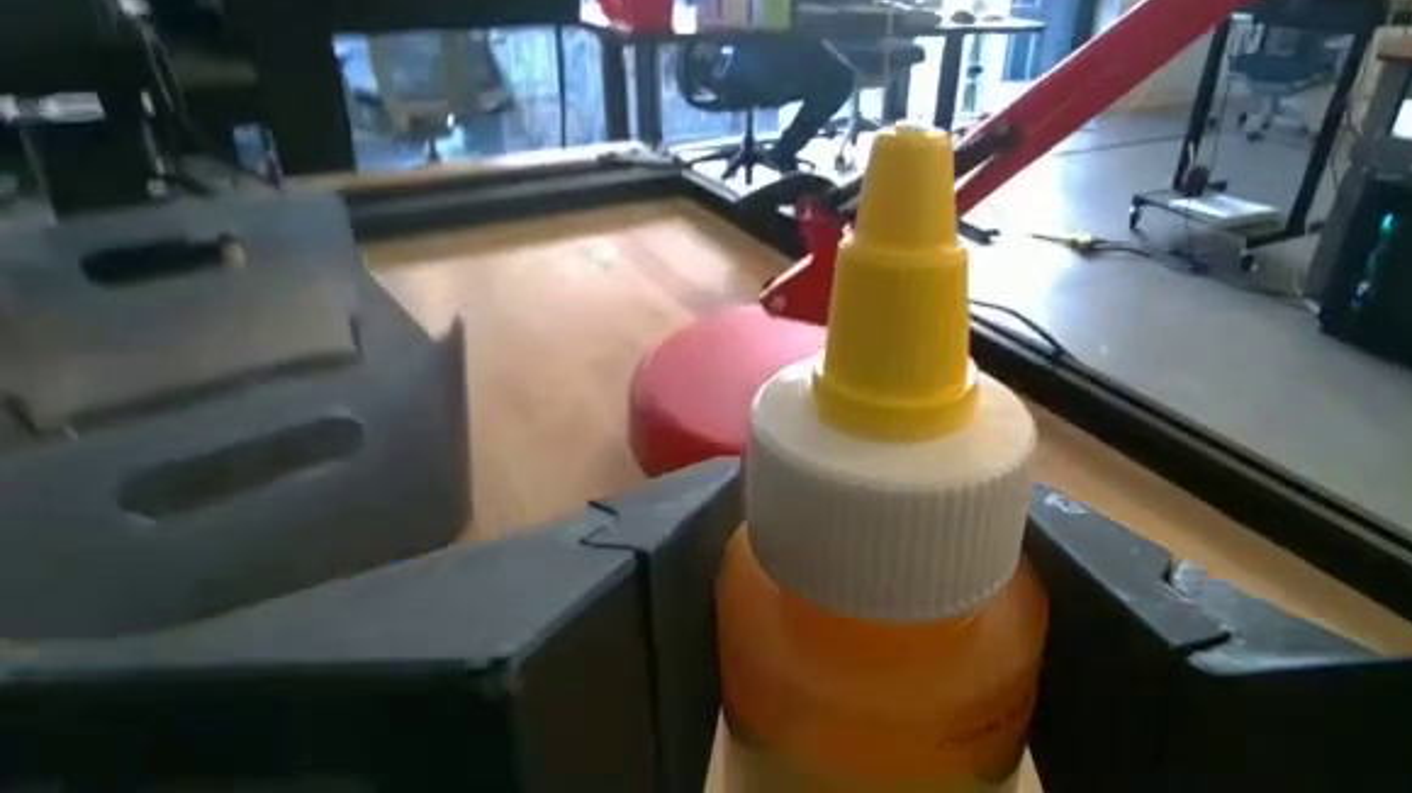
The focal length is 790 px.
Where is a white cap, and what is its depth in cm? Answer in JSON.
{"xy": [889, 521], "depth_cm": 6.5}
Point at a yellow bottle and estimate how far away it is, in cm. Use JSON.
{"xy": [884, 609], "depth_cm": 6.8}
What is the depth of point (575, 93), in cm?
298.9
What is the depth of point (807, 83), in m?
2.884
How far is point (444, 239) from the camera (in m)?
0.545
